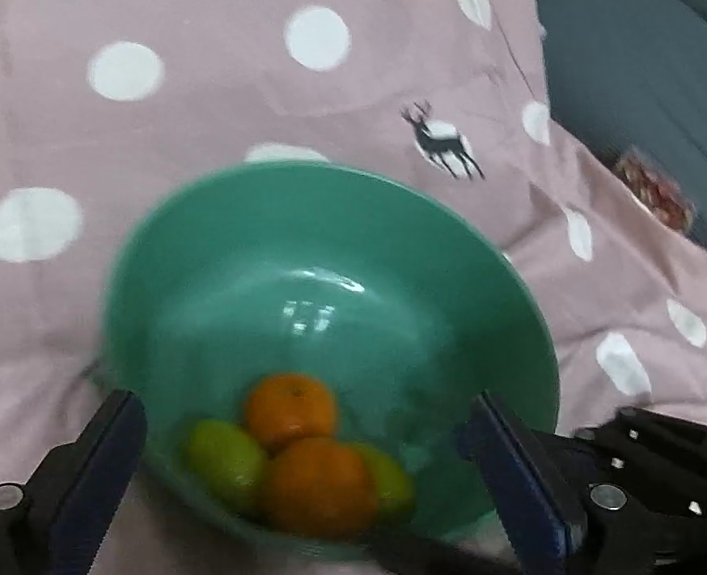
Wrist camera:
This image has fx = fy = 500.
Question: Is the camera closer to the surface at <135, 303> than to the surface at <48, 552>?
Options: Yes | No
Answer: No

